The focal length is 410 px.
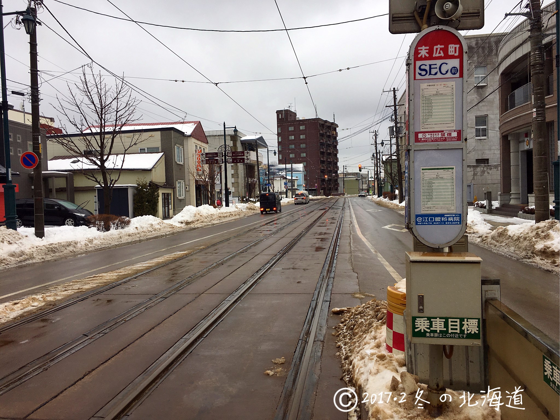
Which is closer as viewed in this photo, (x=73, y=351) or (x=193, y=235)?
(x=73, y=351)

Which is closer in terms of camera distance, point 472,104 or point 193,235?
point 193,235

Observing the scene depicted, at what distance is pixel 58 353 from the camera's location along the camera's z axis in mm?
5230

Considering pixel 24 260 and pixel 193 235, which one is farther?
pixel 193 235

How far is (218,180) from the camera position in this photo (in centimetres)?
6019

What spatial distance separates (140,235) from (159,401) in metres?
17.6

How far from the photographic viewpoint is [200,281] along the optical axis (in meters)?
9.17

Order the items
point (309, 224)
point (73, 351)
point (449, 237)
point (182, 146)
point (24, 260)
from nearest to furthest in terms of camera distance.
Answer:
point (449, 237), point (73, 351), point (24, 260), point (309, 224), point (182, 146)

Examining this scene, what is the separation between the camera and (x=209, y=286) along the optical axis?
8.65m

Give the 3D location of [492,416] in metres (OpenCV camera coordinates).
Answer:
(1.62, 1.58, 3.15)

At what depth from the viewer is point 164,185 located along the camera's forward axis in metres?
34.5

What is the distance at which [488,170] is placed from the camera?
4216 centimetres

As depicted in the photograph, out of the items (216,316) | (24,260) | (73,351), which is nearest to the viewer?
(73,351)

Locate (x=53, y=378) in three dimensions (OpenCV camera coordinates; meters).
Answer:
(-2.51, 1.87, 4.57)

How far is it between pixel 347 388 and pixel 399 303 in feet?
3.41

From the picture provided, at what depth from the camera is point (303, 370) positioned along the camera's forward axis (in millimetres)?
4629

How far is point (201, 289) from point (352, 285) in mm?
3102

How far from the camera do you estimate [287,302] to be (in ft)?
24.2

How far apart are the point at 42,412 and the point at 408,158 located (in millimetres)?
4072

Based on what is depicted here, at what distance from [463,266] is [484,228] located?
50.7 ft

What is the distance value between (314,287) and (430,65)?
5.76m

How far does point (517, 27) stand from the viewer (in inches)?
979

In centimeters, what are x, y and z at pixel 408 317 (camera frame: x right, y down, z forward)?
(105, 87, 334)
